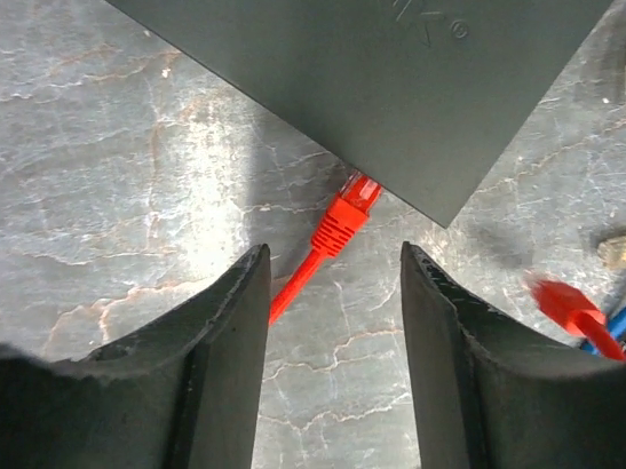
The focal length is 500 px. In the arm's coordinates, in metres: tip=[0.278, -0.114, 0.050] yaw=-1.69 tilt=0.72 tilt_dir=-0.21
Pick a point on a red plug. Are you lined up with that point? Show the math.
Red plug: at (347, 214)
Going straight down, the gripper lands at: (331, 236)
Gap right in the image ≈ 0.005 m
Gap up in the image ≈ 0.009 m
Image right, in the arm's axes = (cos(yaw), sin(yaw)) = (cos(-1.69), sin(-1.69)) = (-0.119, -0.993)
Image up, in the arm's axes = (-sin(yaw), cos(yaw)) = (0.993, -0.119)
Move = gap right * image right + gap up * image up = 0.005 * (-0.119, -0.993) + 0.009 * (0.993, -0.119) = (0.008, -0.006) m
Target = tip + move = (0.278, -0.114) + (0.008, -0.006) = (0.286, -0.120) m
Distance to move = sqrt(0.008^2 + (-0.006)^2) = 0.010 m
Lined up (within 0.02 m)? 0.010 < 0.02, so yes
